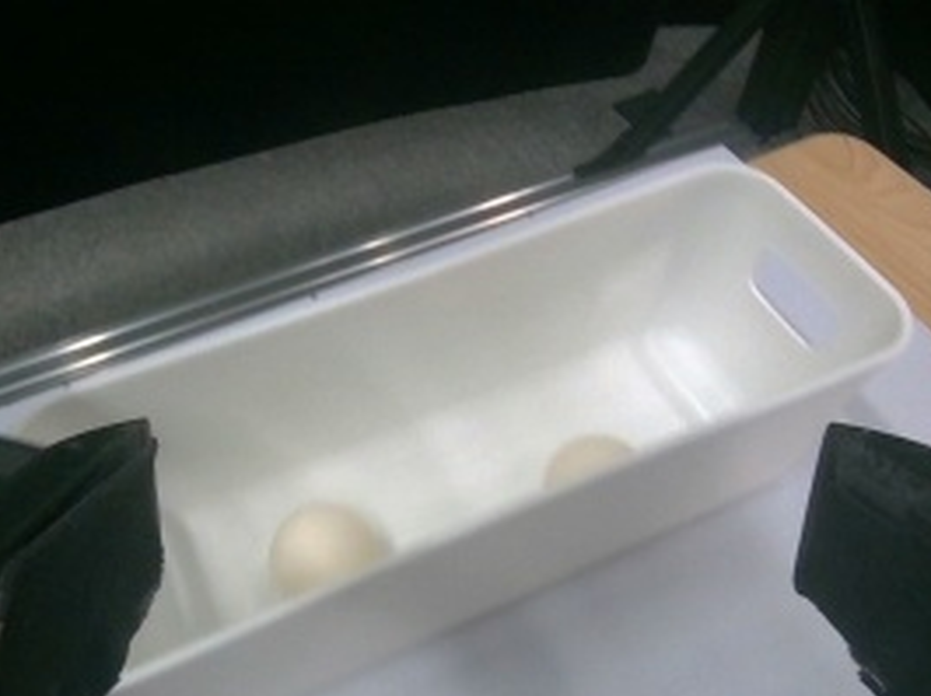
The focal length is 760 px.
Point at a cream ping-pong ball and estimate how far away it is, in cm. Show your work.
Location: (334, 543)
Edge pixels: (271, 564), (370, 522)
Apparent size = √((370 - 271)² + (564 - 522)²) = 108 px
Real size ≈ 3.8 cm
Depth = focal length · real size / apparent size = 760 · 3.8 / 108 = 26.7 cm
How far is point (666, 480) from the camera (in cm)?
24.3
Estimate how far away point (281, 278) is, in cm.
126.8
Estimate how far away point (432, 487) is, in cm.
31.9
